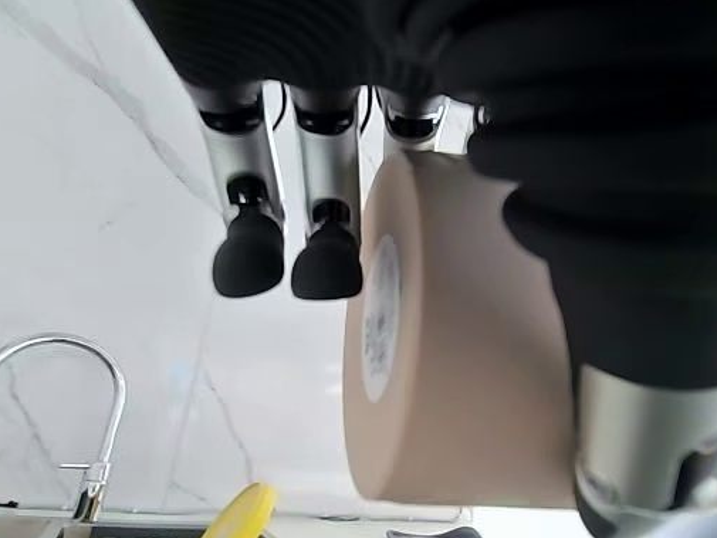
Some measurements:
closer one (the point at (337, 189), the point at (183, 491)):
the point at (337, 189)
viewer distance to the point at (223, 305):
109.6 cm
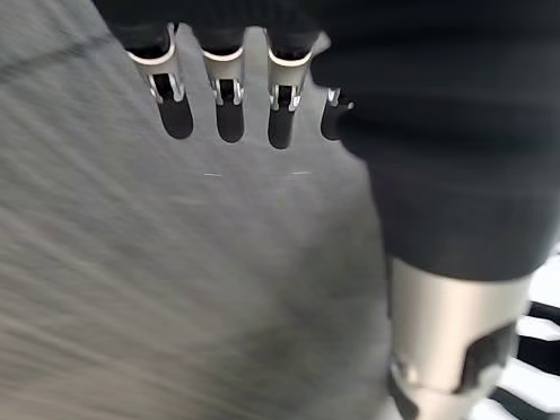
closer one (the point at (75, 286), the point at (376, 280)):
the point at (75, 286)
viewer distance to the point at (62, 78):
57.3 cm
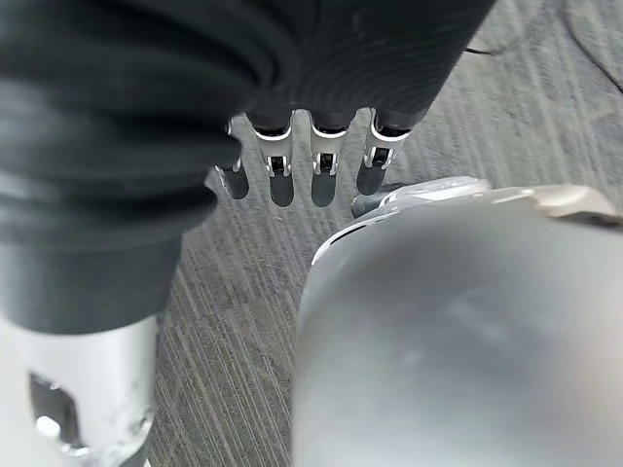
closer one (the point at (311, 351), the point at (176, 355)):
the point at (311, 351)
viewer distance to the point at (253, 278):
72.1 cm
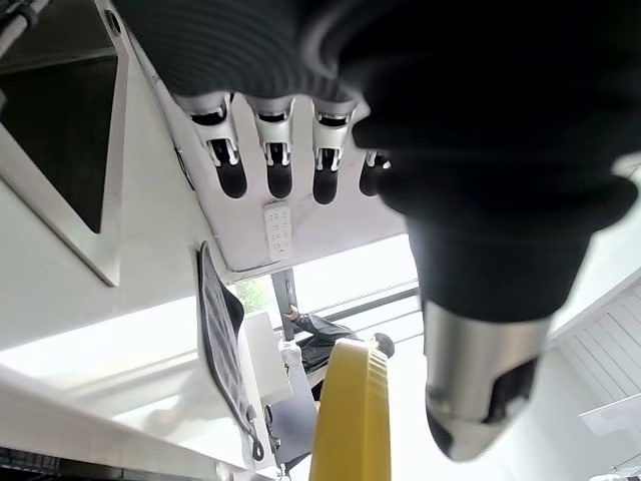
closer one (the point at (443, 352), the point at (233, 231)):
the point at (443, 352)
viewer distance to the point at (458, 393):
8.5 cm
